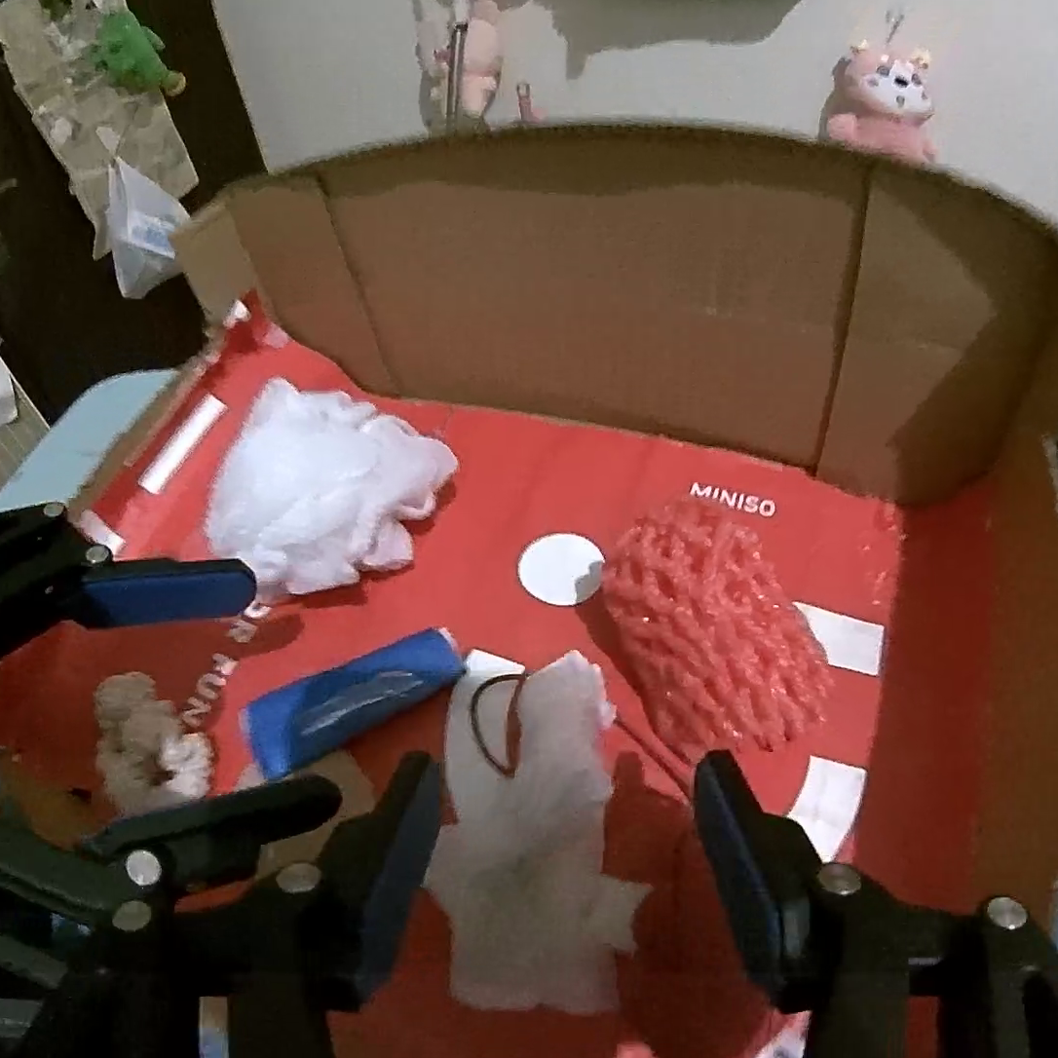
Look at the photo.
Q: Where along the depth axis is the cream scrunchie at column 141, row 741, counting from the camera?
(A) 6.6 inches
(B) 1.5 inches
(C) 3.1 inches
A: A
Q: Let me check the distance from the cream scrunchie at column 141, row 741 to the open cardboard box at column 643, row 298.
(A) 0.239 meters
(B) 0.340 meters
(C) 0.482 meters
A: A
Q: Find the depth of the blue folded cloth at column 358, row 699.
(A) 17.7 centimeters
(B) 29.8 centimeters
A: A
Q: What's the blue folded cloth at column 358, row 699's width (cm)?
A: 2.2 centimeters
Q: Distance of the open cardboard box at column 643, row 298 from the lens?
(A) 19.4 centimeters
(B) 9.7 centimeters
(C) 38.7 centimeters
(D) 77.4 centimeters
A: A
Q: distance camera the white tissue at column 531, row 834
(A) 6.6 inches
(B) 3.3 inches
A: A
